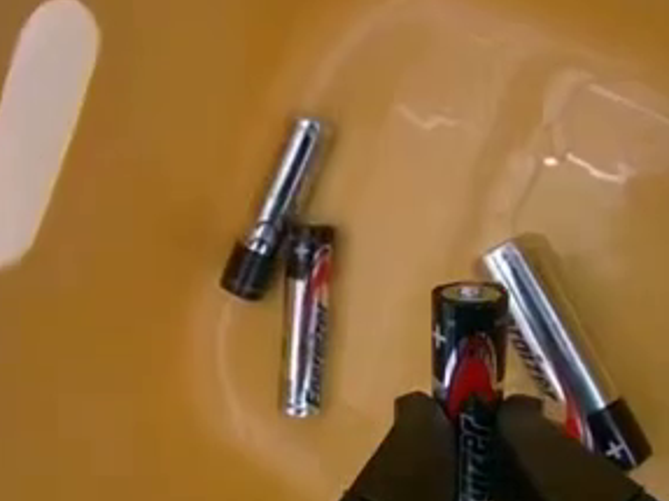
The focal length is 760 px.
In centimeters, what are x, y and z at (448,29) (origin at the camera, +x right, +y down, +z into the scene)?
(2.5, -4.8, 16.6)

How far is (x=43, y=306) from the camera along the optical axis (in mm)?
144

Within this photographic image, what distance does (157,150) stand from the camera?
0.157 meters

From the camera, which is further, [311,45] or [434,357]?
[311,45]

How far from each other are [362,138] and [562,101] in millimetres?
45

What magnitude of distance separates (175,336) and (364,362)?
44 millimetres

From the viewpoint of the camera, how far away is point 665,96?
0.487 feet

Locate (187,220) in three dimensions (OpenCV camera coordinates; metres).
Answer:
(-0.032, -0.006, 0.171)

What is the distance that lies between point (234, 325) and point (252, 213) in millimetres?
27

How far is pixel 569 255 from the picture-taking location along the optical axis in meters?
0.156

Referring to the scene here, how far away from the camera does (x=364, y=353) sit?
17.2cm

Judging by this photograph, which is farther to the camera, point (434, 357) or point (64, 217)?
point (64, 217)

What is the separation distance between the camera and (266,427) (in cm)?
17.6

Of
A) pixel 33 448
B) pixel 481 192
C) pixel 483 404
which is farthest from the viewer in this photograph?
pixel 481 192

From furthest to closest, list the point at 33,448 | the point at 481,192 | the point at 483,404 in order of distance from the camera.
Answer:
1. the point at 481,192
2. the point at 33,448
3. the point at 483,404

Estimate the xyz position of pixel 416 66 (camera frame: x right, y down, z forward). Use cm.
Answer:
(1.8, -4.0, 16.9)

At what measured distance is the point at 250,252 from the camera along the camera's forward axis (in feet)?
0.573

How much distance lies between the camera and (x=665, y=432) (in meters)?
0.148

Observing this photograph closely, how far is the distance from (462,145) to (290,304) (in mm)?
52

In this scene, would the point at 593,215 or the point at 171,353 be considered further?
the point at 171,353

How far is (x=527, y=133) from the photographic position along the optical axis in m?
0.159

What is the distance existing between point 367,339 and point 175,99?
2.58 inches
